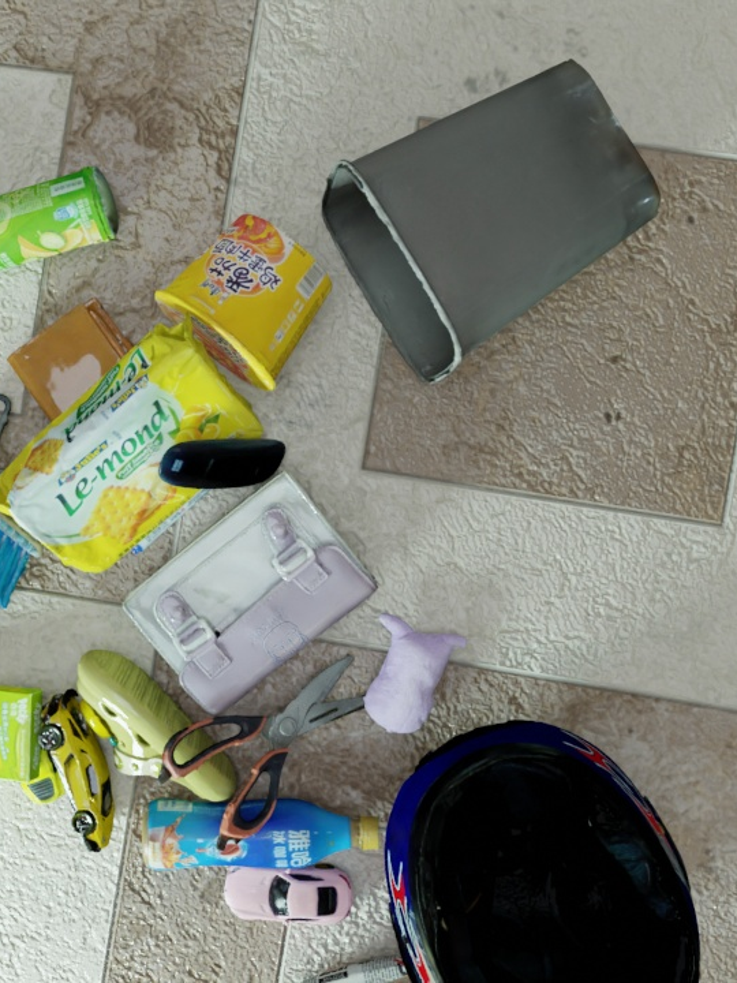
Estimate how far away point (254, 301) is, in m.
1.081
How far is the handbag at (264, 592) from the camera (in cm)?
115.6
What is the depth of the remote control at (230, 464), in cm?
114.7
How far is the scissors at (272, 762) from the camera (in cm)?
114.7
